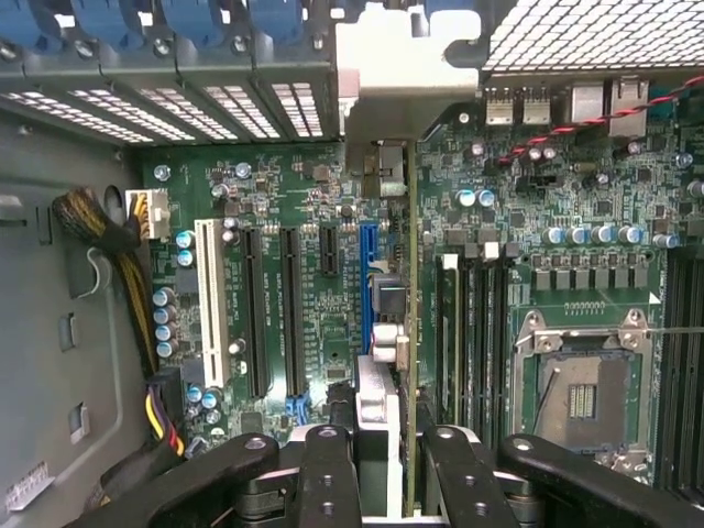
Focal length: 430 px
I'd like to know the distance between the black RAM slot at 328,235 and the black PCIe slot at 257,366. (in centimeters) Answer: Just about 8.0 cm.
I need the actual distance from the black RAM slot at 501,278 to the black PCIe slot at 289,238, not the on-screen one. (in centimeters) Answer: roughly 11.1 cm
